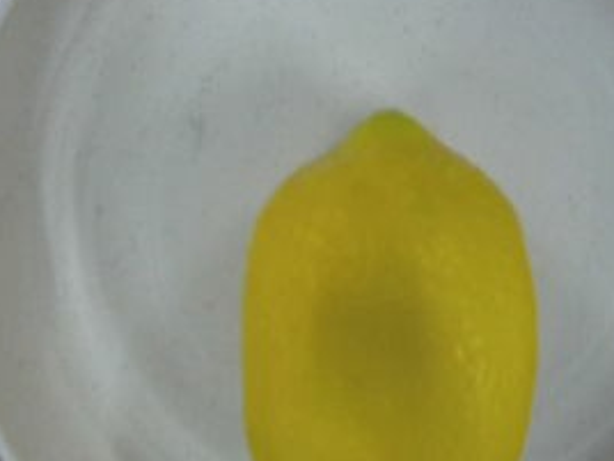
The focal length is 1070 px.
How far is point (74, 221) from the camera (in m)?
0.236
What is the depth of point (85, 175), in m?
0.236
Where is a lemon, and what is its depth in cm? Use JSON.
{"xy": [390, 352], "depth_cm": 18.9}
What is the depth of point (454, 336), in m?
0.187
